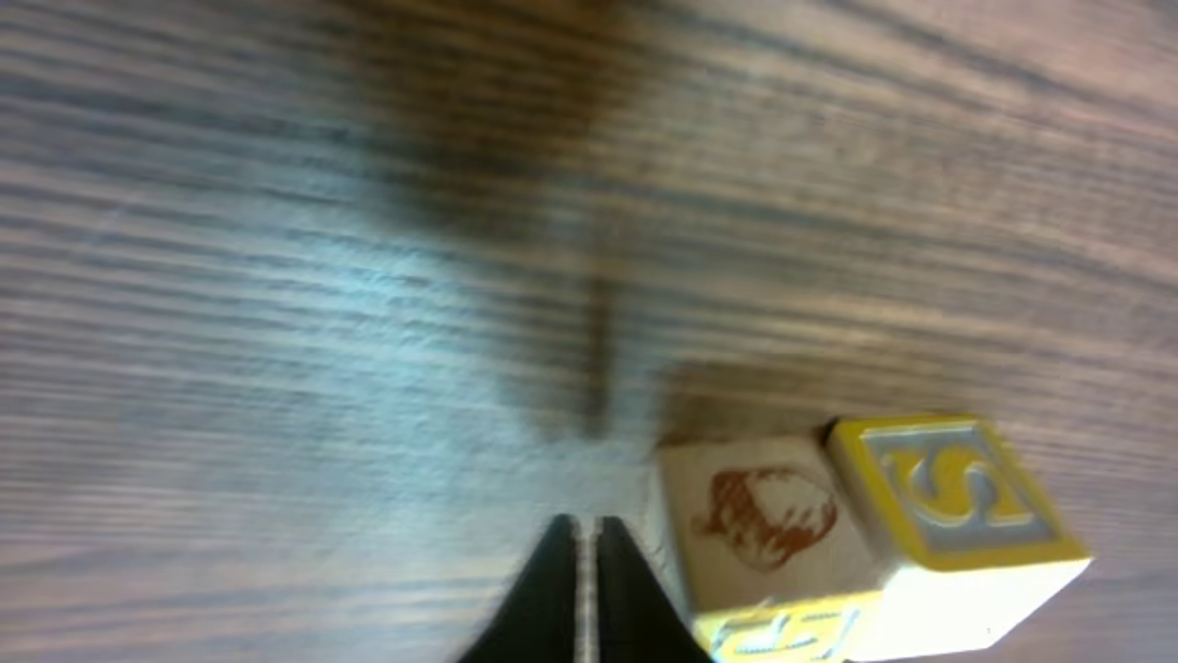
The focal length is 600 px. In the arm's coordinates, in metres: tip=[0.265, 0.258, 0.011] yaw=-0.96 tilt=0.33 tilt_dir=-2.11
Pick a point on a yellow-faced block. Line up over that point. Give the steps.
Yellow-faced block: at (779, 564)
Going straight down, the gripper lands at: (570, 462)
Gap right in the image ≈ 0.029 m
Gap up in the image ≈ 0.003 m
Image right, in the arm's axes = (cos(yaw), sin(yaw)) = (cos(-0.96), sin(-0.96)) = (0.574, -0.819)
Image up, in the arm's axes = (-sin(yaw), cos(yaw)) = (0.819, 0.574)
Move = gap right · image right + gap up · image up = 0.029 · (0.574, -0.819) + 0.003 · (0.819, 0.574) = (0.019, -0.022) m
New position = tip + move = (0.265, 0.258) + (0.019, -0.022) = (0.284, 0.236) m
Length of the move = √(0.019² + (-0.022)²) = 0.029 m
Lined up to begin with (within 0.02 m)? 0.029 ≥ 0.02, so no
